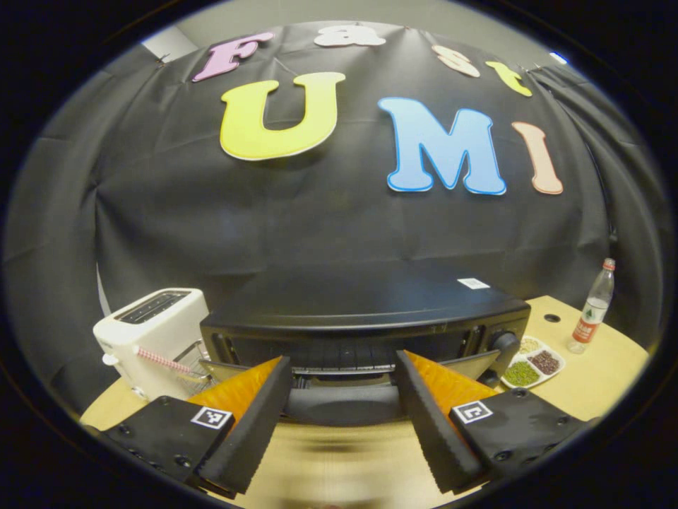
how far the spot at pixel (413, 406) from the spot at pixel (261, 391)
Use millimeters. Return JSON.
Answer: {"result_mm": 80}
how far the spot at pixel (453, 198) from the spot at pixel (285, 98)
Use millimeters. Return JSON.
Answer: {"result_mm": 529}
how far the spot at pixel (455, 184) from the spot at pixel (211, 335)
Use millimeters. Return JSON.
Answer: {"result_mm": 591}
